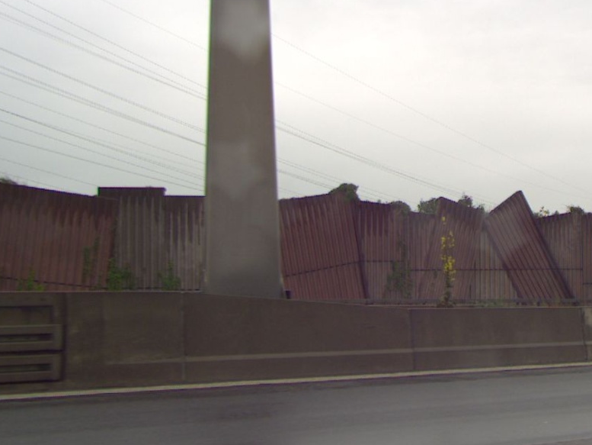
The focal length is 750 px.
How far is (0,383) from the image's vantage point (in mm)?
9616

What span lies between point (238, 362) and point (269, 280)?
201 cm

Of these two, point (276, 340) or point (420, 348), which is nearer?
point (276, 340)

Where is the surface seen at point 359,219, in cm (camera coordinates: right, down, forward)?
(301, -13, 3492)

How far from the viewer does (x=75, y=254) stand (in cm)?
3068

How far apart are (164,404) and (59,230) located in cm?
2180

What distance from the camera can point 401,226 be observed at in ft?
117

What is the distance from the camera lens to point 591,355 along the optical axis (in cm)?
1214

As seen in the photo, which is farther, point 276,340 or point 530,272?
point 530,272

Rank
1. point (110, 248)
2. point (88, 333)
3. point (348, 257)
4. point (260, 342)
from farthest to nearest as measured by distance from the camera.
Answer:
point (348, 257) > point (110, 248) > point (260, 342) > point (88, 333)

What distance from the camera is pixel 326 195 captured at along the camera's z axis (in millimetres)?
34250

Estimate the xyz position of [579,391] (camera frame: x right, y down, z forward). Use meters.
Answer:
(3.43, 1.96, 8.63)

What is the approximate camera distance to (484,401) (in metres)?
8.18

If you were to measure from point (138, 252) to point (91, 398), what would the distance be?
22.2m

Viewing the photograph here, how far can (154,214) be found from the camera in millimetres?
31944

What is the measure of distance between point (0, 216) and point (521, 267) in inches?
938

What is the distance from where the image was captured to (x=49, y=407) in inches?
383

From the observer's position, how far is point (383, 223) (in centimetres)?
3539

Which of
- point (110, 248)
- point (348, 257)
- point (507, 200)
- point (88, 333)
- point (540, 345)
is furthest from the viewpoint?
point (507, 200)

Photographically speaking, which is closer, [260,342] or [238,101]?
[260,342]

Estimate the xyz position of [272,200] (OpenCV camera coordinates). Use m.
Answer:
(-0.34, -0.34, 12.53)

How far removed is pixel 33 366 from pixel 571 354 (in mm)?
8470

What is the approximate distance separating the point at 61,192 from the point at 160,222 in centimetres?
378
